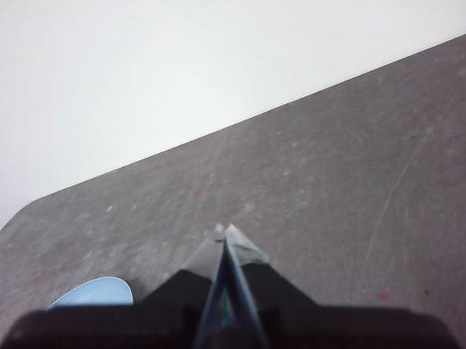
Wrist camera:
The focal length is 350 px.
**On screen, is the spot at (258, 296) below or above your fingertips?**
The spot at (258, 296) appears below the fingertips in the image.

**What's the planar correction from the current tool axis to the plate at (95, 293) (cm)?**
The gripper should go 18.5 cm to the left and 27.7 cm down.

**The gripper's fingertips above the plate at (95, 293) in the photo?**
Yes.

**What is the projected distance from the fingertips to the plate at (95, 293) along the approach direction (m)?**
Around 0.293 m forward.

